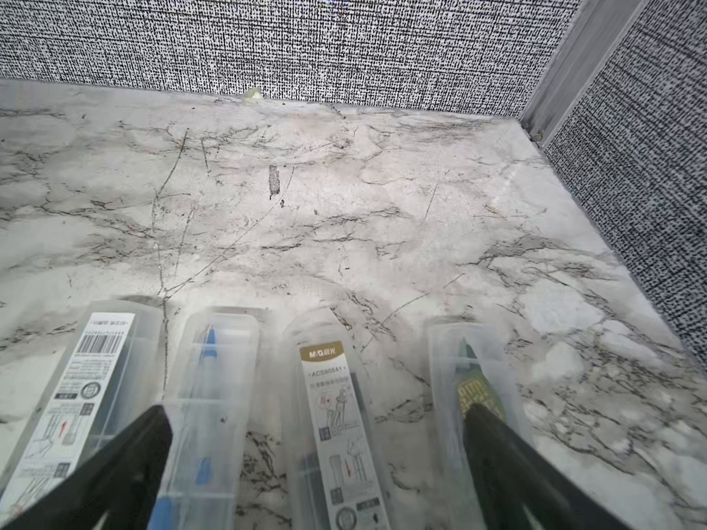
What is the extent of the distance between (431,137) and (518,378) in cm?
26.8

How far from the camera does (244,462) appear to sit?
0.462 feet

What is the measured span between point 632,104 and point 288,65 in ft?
1.222

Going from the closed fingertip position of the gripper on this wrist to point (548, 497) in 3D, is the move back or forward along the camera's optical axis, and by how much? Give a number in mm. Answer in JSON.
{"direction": "back", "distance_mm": 28}

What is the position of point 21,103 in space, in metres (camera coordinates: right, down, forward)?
(-0.382, -0.173, 0.292)

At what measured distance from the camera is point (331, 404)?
149mm

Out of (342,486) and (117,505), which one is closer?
(117,505)

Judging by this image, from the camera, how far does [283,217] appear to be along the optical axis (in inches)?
9.51

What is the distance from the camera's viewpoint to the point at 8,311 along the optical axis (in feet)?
0.516

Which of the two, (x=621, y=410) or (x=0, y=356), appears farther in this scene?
(x=621, y=410)

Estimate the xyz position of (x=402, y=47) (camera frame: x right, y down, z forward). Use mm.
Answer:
(53, -231, 341)

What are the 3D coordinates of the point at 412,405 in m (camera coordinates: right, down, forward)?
(0.031, 0.072, 0.171)

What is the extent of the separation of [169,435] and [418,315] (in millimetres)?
156

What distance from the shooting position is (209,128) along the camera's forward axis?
31.1 centimetres

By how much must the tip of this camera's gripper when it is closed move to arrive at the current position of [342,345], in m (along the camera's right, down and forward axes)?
(0.004, -0.005, 0.079)

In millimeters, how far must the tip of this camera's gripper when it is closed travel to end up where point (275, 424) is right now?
71

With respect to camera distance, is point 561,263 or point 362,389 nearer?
point 362,389

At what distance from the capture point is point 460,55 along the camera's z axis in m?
0.354

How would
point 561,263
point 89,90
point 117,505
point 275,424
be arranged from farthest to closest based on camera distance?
point 89,90 > point 561,263 > point 275,424 > point 117,505

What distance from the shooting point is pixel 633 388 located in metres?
0.203

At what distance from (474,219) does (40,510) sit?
29.1 centimetres

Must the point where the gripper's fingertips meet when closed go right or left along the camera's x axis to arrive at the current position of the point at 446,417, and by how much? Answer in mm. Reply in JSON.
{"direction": "right", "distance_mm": 61}

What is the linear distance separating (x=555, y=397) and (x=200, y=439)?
0.647 feet

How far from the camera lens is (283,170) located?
0.280 metres

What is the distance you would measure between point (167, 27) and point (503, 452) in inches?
17.24

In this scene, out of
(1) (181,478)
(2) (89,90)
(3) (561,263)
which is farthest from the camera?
(2) (89,90)

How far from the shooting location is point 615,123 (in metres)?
0.362
